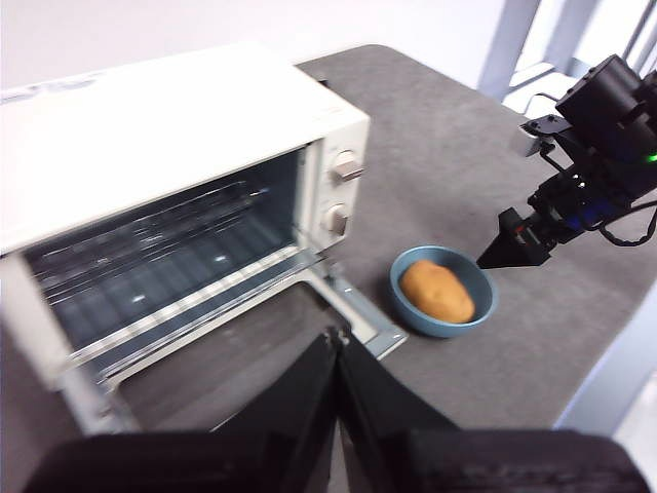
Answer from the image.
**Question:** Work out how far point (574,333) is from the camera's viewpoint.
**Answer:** 58.1 cm

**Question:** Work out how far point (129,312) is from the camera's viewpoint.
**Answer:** 48.1 cm

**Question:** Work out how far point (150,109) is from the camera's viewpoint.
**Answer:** 44.2 cm

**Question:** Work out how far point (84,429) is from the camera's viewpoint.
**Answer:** 42.6 cm

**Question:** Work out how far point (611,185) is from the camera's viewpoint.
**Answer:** 45.0 cm

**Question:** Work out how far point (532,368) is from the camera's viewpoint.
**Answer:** 53.6 cm

